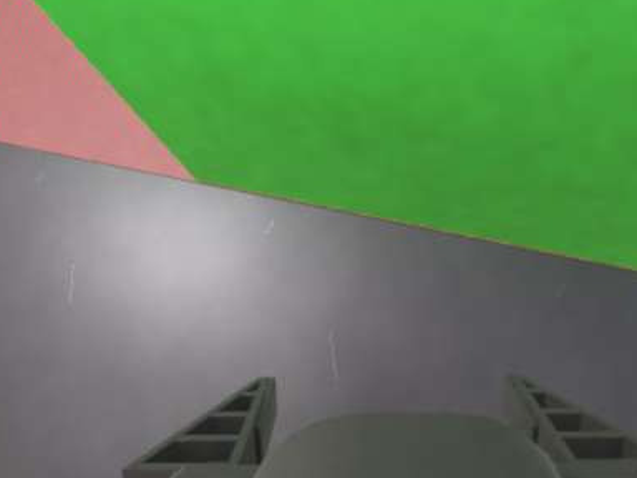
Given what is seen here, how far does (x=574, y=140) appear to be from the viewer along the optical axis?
75.2 centimetres

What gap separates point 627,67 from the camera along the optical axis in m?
0.59

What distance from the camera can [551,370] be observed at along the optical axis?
366 mm

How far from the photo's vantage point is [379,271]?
0.42m

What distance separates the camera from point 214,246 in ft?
1.51

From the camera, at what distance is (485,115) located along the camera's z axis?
0.77 meters

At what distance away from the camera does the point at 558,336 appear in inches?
14.72

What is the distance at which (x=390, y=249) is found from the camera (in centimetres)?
42.7
